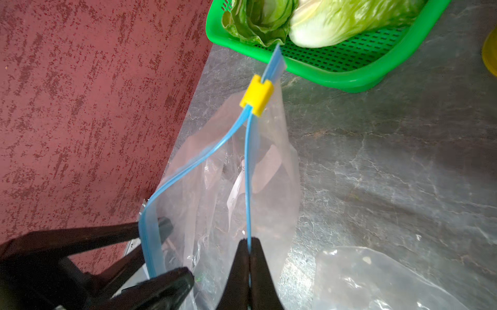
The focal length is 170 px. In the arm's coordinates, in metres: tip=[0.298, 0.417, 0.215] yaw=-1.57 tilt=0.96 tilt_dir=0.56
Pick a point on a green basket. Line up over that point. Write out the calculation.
Green basket: at (378, 48)
Going straight down, the gripper lands at: (332, 226)
Error right in the picture ≈ 0.094 m
Error up in the picture ≈ 0.227 m
Picture right, in the arm's axes = (cos(yaw), sin(yaw)) = (cos(-1.57), sin(-1.57)) = (0.001, -1.000)
Picture up, in the arm's axes = (-sin(yaw), cos(yaw)) = (1.000, 0.001)
Move = error right × picture right + error up × picture up = 0.094 × (0.001, -1.000) + 0.227 × (1.000, 0.001) = (0.227, -0.094) m
Goal = tip + move = (0.298, 0.417) + (0.227, -0.094) = (0.525, 0.323) m
Distance to move = √(0.227² + (-0.094)²) = 0.246 m
Already lined up (within 0.02 m)? 0.246 ≥ 0.02, so no
